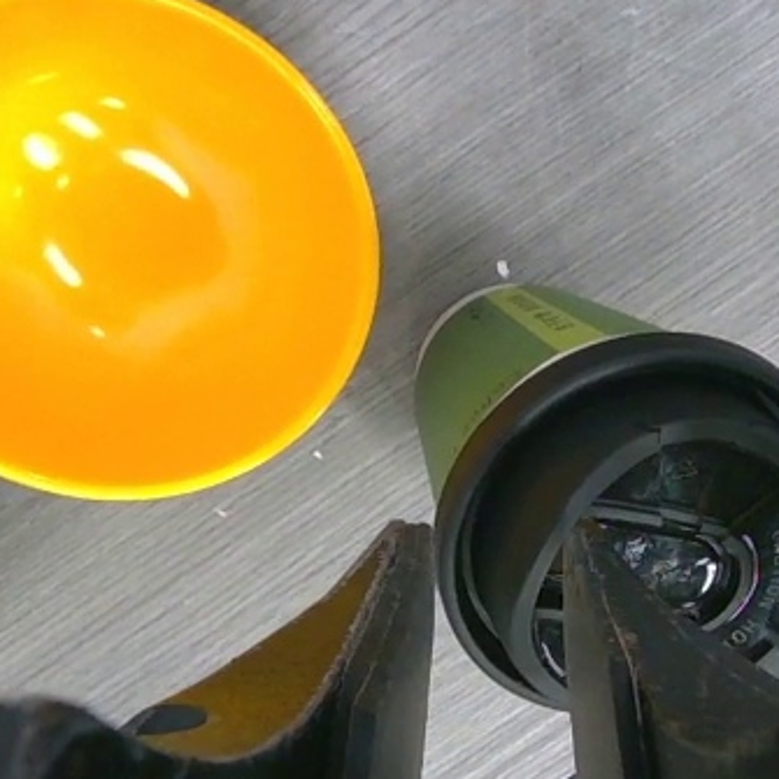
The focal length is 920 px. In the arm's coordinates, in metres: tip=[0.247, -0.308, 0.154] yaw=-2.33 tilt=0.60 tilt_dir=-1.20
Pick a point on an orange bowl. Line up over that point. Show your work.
Orange bowl: pixel (91, 210)
Spot straight below the gripper: (452, 473)
Gap right in the image: about -0.070 m
Gap up in the image: about 0.043 m
Image right, in the arm's axes = (cos(yaw), sin(yaw)) = (cos(-2.33), sin(-2.33)) = (-0.688, -0.725)
Image up, in the arm's axes = (-sin(yaw), cos(yaw)) = (0.725, -0.688)
Move = gap right * image right + gap up * image up = -0.070 * (-0.688, -0.725) + 0.043 * (0.725, -0.688) = (0.079, 0.021) m
Goal = tip + move = (0.247, -0.308) + (0.079, 0.021) = (0.326, -0.287) m
Length of the move = sqrt(0.079^2 + 0.021^2) = 0.082 m
Lined up before moving (within 0.02 m)? 0.082 >= 0.02, so no
